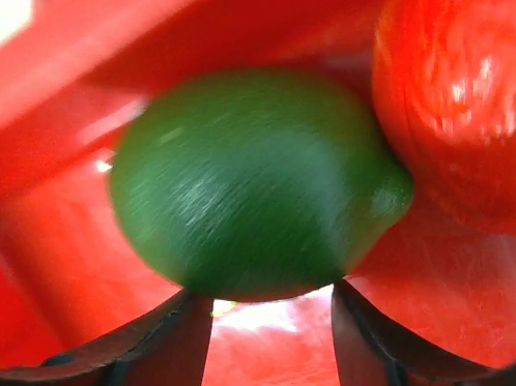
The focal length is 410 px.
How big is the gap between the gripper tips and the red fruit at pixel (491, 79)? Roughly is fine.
0.10 m
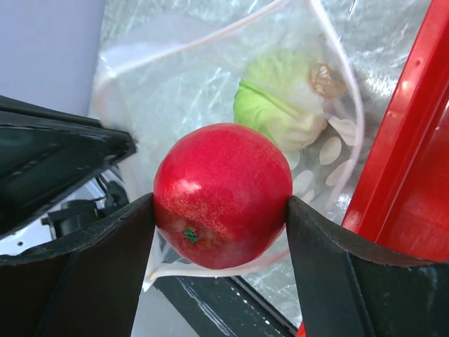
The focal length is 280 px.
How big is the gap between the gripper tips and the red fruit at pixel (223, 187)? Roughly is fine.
0.03 m
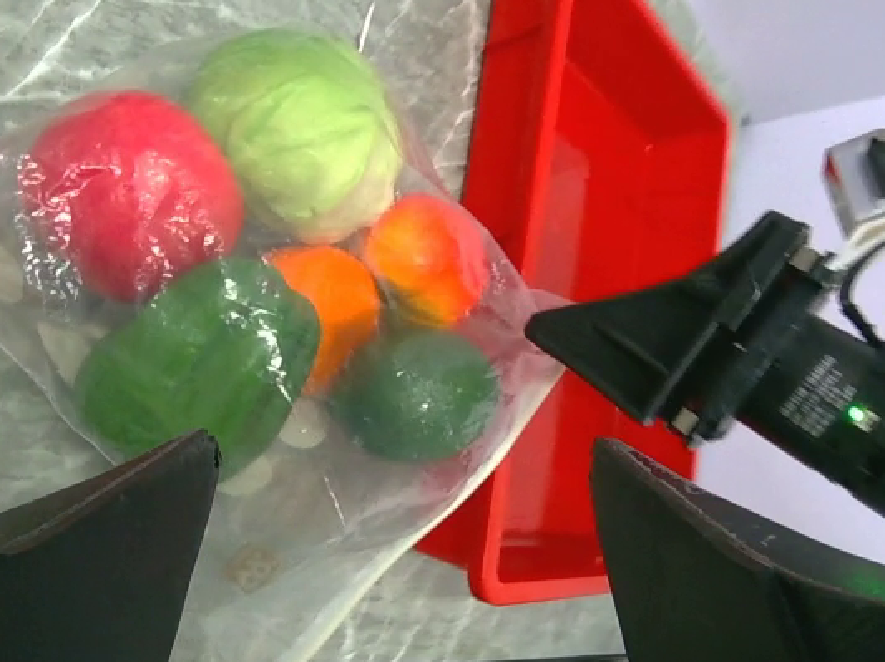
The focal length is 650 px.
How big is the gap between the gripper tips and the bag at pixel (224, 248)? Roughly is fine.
0.13 m
